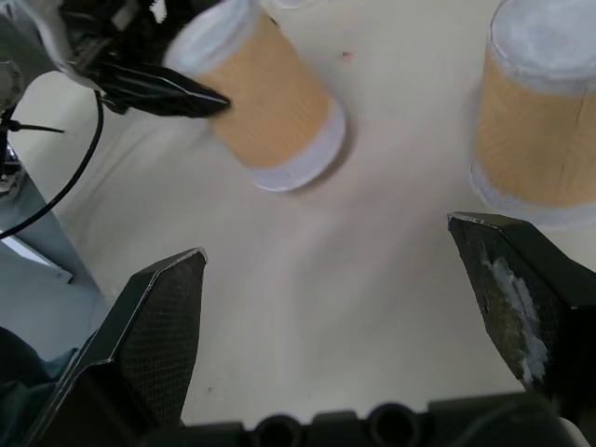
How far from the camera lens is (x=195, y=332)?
0.090m

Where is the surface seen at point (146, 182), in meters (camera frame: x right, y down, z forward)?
(-0.120, -0.033, 0.300)

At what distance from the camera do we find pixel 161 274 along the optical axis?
77 mm

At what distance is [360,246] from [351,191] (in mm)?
36

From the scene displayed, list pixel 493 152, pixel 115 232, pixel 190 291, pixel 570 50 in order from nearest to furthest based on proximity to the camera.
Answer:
pixel 190 291
pixel 570 50
pixel 493 152
pixel 115 232

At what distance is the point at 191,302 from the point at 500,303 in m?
0.070

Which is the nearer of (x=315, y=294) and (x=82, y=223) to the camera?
(x=315, y=294)

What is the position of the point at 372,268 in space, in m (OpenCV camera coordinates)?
(0.041, 0.024, 0.191)

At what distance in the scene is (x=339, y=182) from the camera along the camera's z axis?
0.223m

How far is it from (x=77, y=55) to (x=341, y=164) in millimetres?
151

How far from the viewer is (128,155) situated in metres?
0.325

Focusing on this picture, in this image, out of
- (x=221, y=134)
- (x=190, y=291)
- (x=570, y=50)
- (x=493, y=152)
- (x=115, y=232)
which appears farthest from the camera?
(x=115, y=232)

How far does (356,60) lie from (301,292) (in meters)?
0.176

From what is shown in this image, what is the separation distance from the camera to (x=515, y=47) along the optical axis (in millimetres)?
127

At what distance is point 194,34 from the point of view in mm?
177

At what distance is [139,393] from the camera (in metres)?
0.063

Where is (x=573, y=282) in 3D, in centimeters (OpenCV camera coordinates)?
(4.6, 1.0, 6.0)

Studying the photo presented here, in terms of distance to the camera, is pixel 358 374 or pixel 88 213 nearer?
pixel 358 374

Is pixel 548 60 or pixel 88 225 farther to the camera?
pixel 88 225

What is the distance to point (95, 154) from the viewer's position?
34.5cm

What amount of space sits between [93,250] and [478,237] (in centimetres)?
28.7

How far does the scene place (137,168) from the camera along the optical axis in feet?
1.027

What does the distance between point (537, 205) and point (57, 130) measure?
441 mm
